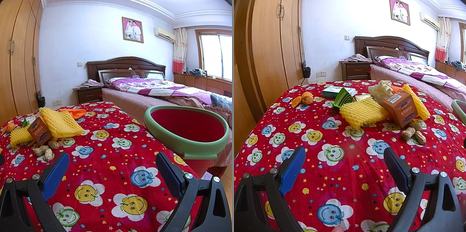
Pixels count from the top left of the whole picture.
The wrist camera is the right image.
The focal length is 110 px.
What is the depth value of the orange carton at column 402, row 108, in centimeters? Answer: 17.1 centimeters.
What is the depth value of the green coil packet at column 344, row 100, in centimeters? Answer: 26.3 centimeters.
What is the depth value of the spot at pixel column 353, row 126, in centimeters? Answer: 17.9 centimeters.
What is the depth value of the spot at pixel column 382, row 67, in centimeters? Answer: 149.4 centimeters.
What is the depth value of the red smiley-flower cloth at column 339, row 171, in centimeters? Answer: 12.8 centimeters.
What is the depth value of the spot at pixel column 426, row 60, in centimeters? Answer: 209.8 centimeters.
